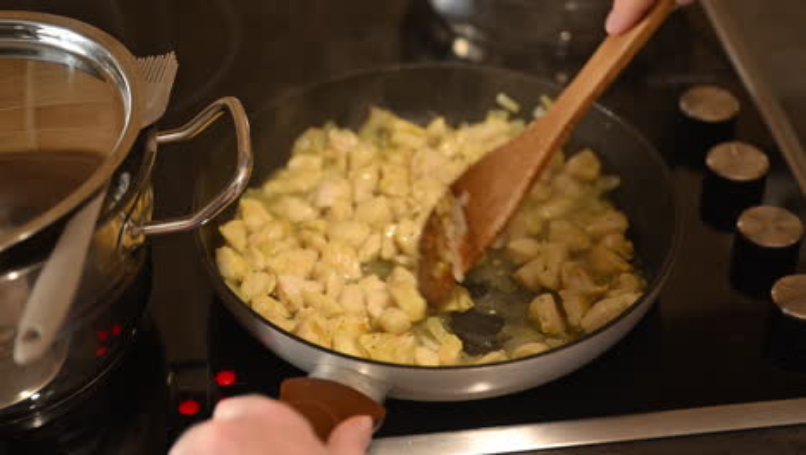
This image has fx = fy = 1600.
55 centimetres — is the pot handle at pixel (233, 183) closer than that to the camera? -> no
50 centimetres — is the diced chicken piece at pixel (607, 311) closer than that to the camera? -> no
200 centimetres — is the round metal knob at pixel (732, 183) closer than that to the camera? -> yes
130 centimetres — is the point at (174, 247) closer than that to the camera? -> yes
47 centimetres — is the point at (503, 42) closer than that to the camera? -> no
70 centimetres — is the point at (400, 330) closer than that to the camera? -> no
